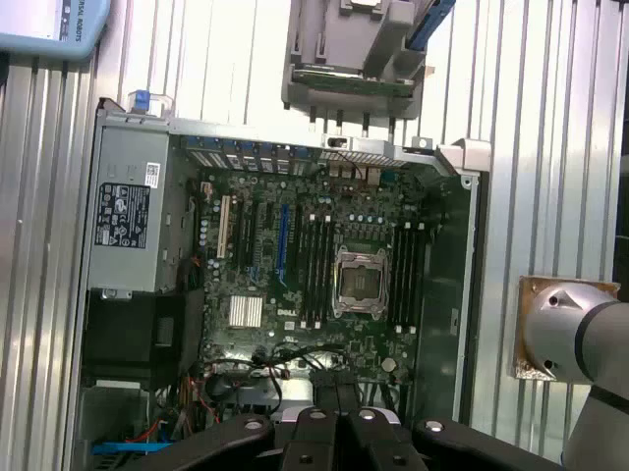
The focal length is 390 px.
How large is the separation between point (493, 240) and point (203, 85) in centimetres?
24.3

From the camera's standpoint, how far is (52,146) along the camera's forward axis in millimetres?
268

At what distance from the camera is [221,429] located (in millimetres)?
90

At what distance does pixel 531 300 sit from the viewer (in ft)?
0.942

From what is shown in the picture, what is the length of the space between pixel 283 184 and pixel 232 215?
0.044 meters

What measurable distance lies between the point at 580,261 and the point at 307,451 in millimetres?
296

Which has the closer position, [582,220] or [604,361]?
[604,361]

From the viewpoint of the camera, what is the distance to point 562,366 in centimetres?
27.1

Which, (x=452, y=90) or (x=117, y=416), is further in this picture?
(x=452, y=90)

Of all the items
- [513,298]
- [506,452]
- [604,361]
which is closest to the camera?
[506,452]

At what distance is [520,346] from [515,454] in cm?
23.2

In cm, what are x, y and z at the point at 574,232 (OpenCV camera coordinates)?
(19.9, -0.6, 29.2)

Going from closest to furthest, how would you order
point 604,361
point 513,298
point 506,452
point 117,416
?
point 506,452 < point 604,361 < point 117,416 < point 513,298

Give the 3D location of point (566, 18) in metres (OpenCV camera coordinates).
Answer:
(0.205, -0.180, 0.310)

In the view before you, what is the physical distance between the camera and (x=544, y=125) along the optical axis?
0.973ft

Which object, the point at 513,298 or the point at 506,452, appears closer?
the point at 506,452

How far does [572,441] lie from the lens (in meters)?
0.260

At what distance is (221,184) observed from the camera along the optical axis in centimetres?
28.5

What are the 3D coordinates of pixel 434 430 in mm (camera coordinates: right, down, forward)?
(29, 46, 92)

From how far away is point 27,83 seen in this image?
268 mm

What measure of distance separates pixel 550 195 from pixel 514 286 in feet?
0.245

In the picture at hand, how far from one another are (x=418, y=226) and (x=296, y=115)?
0.125 metres

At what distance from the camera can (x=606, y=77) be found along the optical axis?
1.008ft
